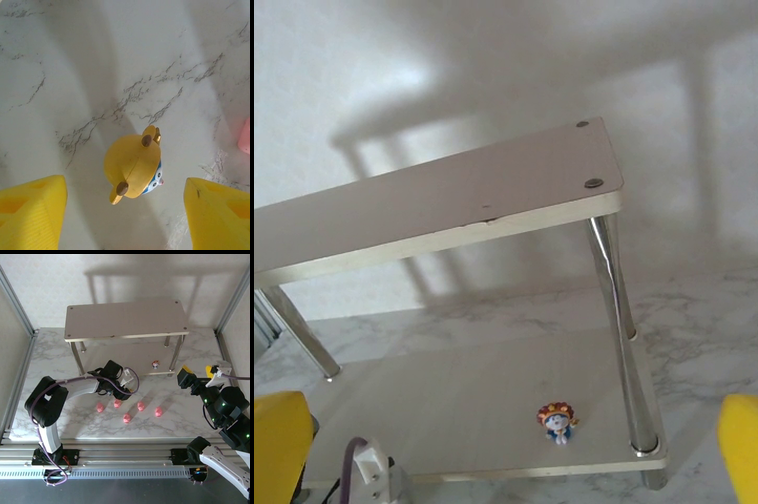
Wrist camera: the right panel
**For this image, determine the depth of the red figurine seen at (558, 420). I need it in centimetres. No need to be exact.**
43

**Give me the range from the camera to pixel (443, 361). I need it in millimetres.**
608

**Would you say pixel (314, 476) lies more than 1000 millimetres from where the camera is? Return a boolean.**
False

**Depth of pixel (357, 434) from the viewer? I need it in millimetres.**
537

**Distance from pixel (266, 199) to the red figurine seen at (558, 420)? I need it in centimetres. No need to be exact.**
68

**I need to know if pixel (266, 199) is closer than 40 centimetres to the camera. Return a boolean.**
False

